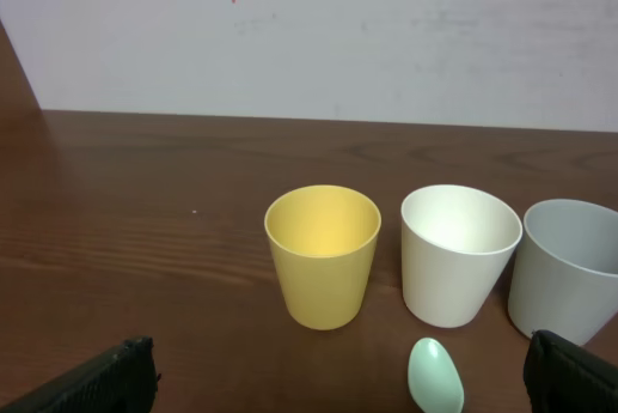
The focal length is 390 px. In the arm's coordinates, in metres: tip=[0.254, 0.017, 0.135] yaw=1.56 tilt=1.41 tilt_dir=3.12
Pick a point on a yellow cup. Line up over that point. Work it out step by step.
Yellow cup: at (323, 217)
Spot straight below the gripper: below the image
Offset right in the image ≈ -0.004 m
Offset up in the image ≈ 0.180 m
Image right, in the arm's axes = (cos(yaw), sin(yaw)) = (cos(1.56), sin(1.56)) = (0.011, 1.000)
Image up, in the arm's axes = (-sin(yaw), cos(yaw)) = (-1.000, 0.011)
Move = offset right × image right + offset up × image up = -0.004 × (0.011, 1.000) + 0.180 × (-1.000, 0.011) = (-0.180, -0.002) m
New position = tip + move = (0.254, 0.017) + (-0.180, -0.002) = (0.074, 0.015) m
Distance to move = √((-0.180)² + (-0.002)²) = 0.180 m
Lined up already (within 0.02 m)? 0.180 ≥ 0.02, so no
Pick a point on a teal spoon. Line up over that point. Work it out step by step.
Teal spoon: at (434, 382)
Spot straight below the gripper: below the image
Offset right in the image ≈ 0.067 m
Offset up in the image ≈ 0.078 m
Image right, in the arm's axes = (cos(yaw), sin(yaw)) = (cos(1.56), sin(1.56)) = (0.011, 1.000)
Image up, in the arm's axes = (-sin(yaw), cos(yaw)) = (-1.000, 0.011)
Move = offset right × image right + offset up × image up = 0.067 × (0.011, 1.000) + 0.078 × (-1.000, 0.011) = (-0.077, 0.068) m
New position = tip + move = (0.254, 0.017) + (-0.077, 0.068) = (0.177, 0.085) m
Distance to move = √((-0.077)² + 0.068²) = 0.103 m
Lined up already (within 0.02 m)? 0.103 ≥ 0.02, so no
